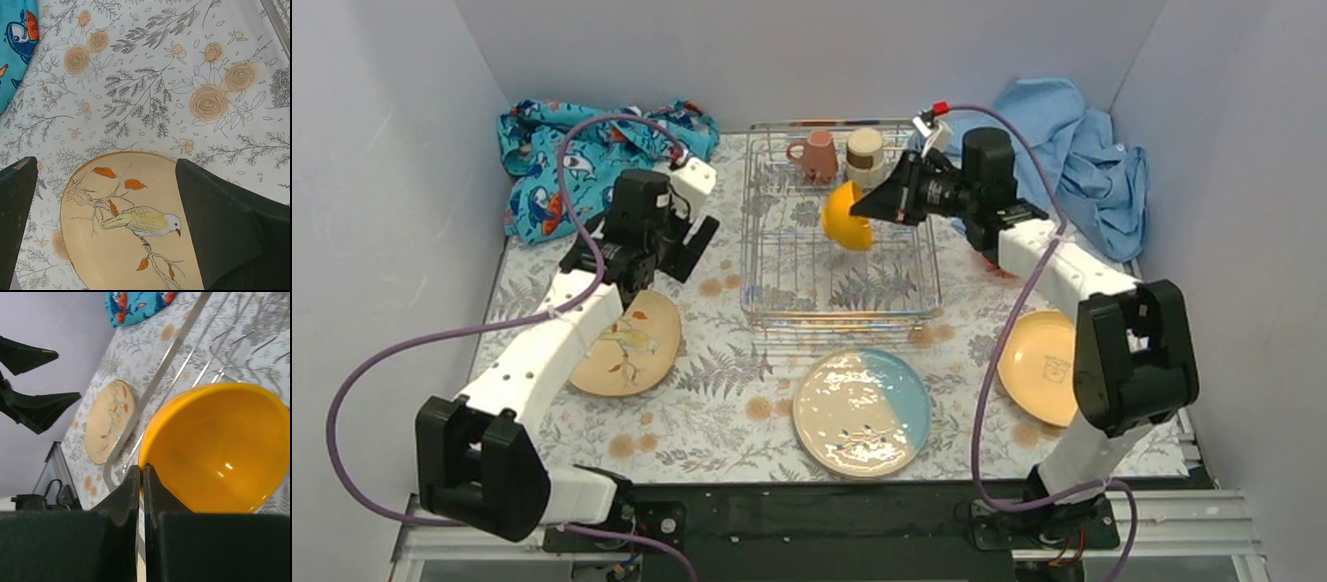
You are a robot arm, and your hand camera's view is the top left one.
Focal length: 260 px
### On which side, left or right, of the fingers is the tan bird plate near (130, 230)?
Right

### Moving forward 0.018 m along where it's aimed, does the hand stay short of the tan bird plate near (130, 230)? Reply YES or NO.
YES

